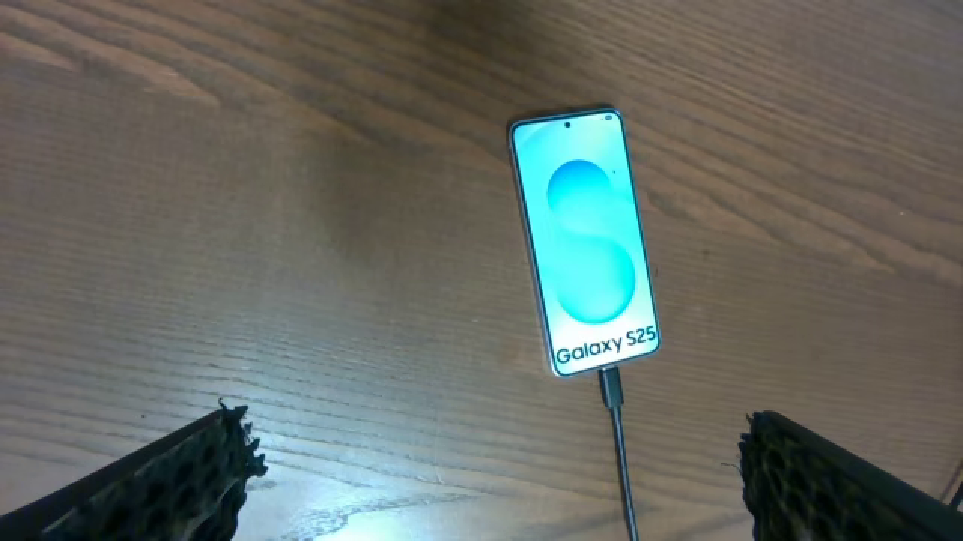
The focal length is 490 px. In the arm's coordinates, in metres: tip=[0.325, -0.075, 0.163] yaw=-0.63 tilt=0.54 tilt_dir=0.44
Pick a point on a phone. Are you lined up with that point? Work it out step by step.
Phone: at (569, 148)
Going straight down, the gripper lands at: (394, 336)
Offset right in the picture ≈ 0.094 m
Offset up in the picture ≈ 0.105 m
Picture right, in the arm's axes = (cos(yaw), sin(yaw)) = (cos(-0.63), sin(-0.63)) = (0.808, -0.589)
Picture up, in the arm's axes = (-sin(yaw), cos(yaw)) = (0.589, 0.808)
Move = offset right · picture right + offset up · picture up = 0.094 · (0.808, -0.589) + 0.105 · (0.589, 0.808) = (0.138, 0.029) m
New position = tip + move = (0.325, -0.075) + (0.138, 0.029) = (0.463, -0.046) m
Length of the move = √(0.138² + 0.029²) = 0.141 m
Lined up (within 0.02 m)? 0.141 ≥ 0.02, so no
